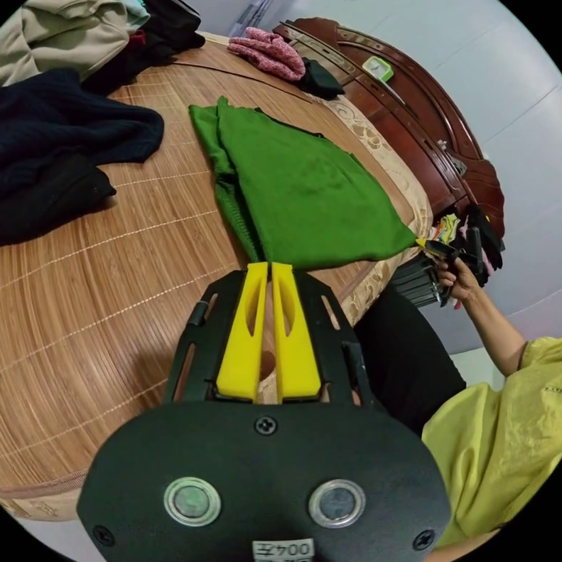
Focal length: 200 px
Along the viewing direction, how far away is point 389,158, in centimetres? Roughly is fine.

83

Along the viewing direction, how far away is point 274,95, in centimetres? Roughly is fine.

49

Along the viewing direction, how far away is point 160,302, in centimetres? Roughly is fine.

15

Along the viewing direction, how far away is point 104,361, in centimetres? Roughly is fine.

11

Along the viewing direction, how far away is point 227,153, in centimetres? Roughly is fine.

23

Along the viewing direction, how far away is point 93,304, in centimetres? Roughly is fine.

12

